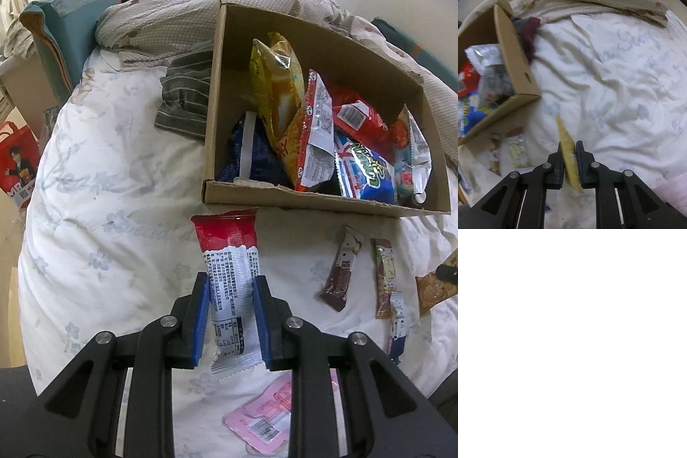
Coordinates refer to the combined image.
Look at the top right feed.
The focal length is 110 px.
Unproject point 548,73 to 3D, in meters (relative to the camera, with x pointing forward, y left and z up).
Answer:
(0.180, 0.042, 0.073)

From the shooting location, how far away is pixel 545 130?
162mm

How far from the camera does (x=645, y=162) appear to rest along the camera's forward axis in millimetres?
121

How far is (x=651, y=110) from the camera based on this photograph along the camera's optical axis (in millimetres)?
129

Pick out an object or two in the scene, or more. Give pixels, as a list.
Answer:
- yellow peanut packet (568, 149)

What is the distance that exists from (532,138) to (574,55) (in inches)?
5.99

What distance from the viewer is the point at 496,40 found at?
0.507ft

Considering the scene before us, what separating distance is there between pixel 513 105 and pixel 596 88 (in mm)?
115

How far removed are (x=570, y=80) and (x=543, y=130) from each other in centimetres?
8.9

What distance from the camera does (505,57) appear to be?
85mm

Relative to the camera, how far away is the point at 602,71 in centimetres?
14.9

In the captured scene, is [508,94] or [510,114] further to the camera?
[510,114]

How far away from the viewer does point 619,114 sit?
0.445 feet

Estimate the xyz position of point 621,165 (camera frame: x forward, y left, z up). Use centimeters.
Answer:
(13.2, -7.1, -7.3)

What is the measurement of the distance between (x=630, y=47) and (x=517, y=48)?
0.200 meters

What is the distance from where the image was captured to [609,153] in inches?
5.45

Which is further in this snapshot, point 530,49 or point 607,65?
point 530,49
